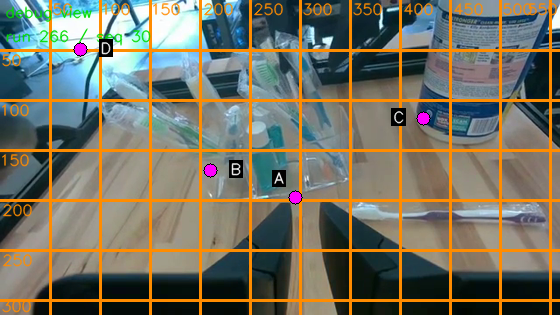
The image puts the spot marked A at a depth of 353 mm.
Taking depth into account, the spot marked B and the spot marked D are 4206 mm apart.
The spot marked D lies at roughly 3536 mm from the camera.
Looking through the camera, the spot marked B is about 416 mm away.
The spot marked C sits 388 mm from the camera.
